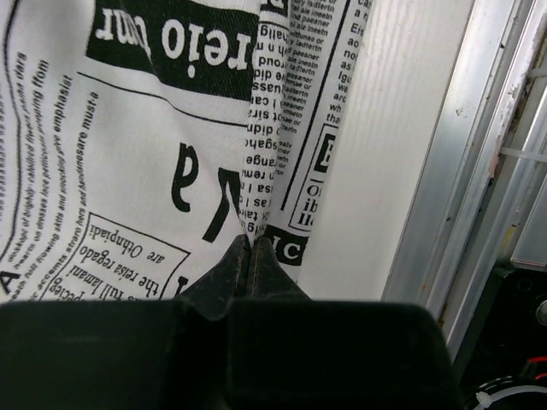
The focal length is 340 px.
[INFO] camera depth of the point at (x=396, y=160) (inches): 7.0
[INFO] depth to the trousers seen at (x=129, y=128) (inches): 6.9
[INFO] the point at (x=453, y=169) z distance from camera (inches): 7.2
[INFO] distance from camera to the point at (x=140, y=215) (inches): 7.5
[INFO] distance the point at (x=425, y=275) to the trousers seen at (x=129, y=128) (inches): 7.4
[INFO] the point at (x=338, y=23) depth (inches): 6.2
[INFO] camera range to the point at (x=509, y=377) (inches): 8.2
